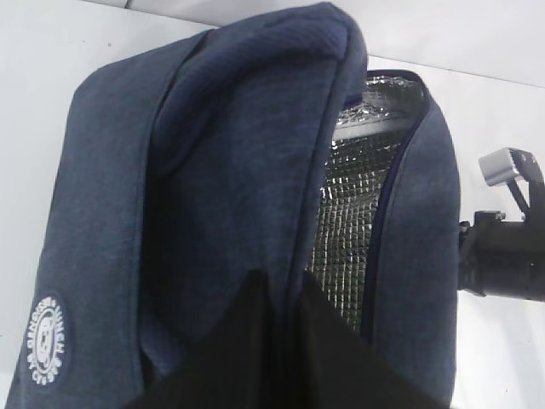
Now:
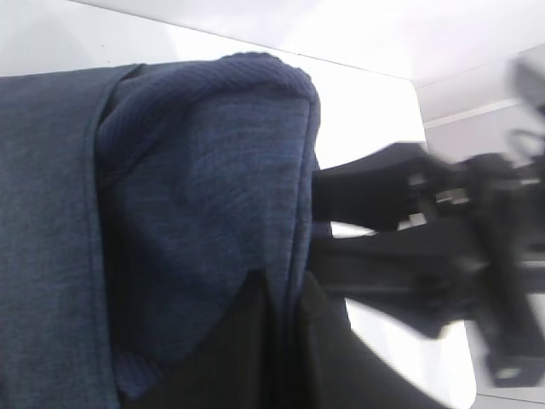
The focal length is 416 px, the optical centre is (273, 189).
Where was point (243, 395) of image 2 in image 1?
on the gripper
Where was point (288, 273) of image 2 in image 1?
moved
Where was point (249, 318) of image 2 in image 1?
on the gripper
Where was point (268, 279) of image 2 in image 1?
on the gripper
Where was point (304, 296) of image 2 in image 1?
on the gripper
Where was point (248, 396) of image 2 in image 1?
on the gripper
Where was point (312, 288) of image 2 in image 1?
on the gripper
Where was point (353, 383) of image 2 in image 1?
on the gripper
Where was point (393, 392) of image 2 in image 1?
on the gripper
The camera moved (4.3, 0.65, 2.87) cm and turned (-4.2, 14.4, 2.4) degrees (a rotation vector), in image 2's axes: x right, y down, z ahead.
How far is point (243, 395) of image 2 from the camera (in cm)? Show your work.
Match in image 1: it moves with the camera, so can't triangulate
Estimated depth ≈ 6.3 cm
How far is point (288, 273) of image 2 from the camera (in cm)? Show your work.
Match in image 1: it moved, so can't triangulate
Estimated depth ≈ 9.8 cm
